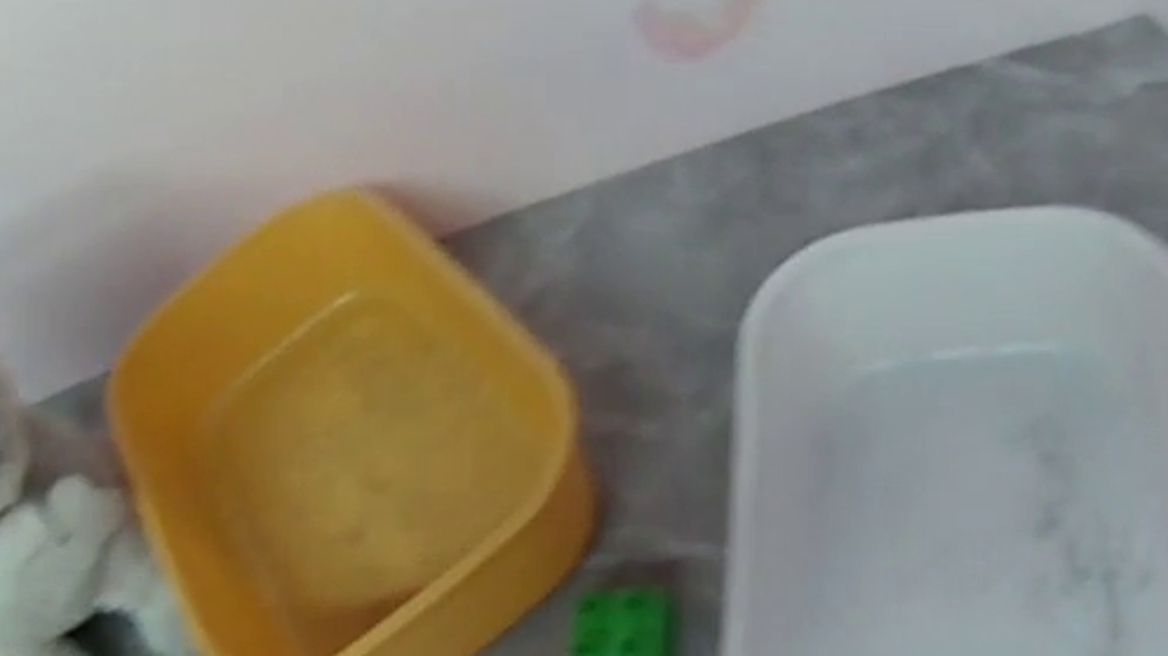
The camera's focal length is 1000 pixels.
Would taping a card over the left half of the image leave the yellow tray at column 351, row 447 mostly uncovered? No.
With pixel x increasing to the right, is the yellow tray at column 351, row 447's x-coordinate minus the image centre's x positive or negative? Negative.
